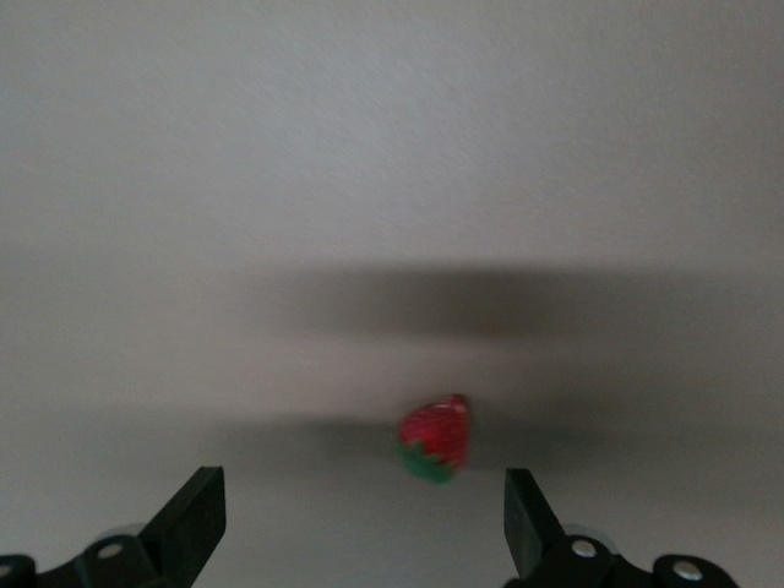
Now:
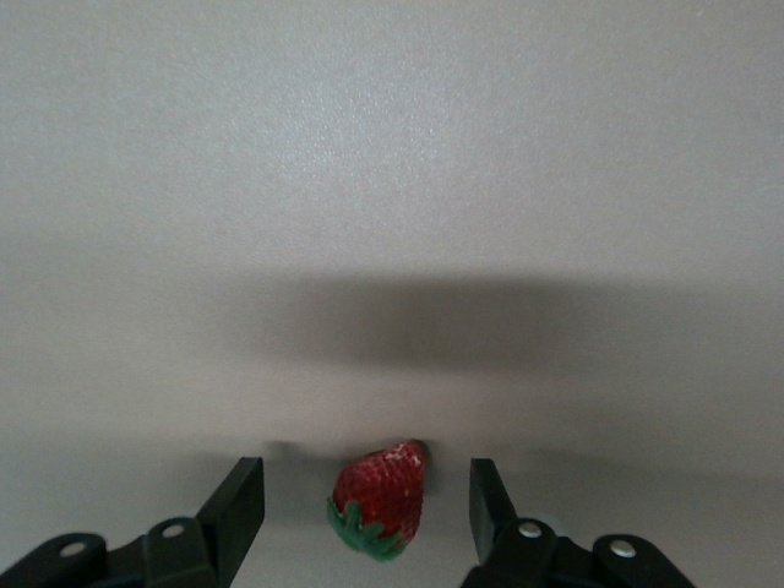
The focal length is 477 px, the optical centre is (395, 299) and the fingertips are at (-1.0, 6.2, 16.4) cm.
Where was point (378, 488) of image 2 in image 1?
[432, 430]
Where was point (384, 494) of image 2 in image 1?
[436, 434]
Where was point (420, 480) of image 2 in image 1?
[465, 424]
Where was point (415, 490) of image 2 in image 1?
[462, 431]
